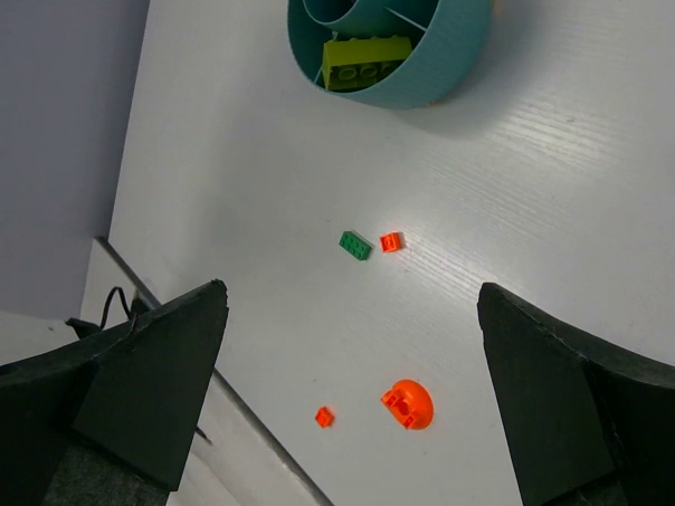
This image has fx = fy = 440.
In camera coordinates, the orange lego at <408, 400> has a depth of 404 mm.
In camera coordinates, the small green lego at <353, 244> has a depth of 437 mm.
To bring the tool in line with the orange lego at <408, 400>, nudge it right.
